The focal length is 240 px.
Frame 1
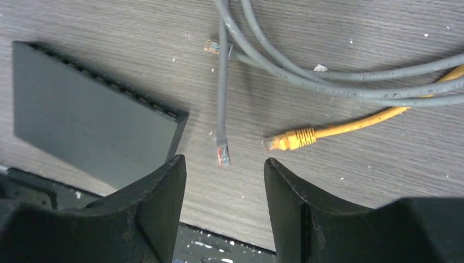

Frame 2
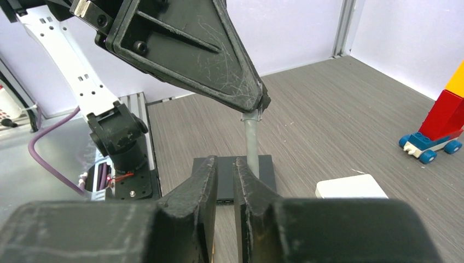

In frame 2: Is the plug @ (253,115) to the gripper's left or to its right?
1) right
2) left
1
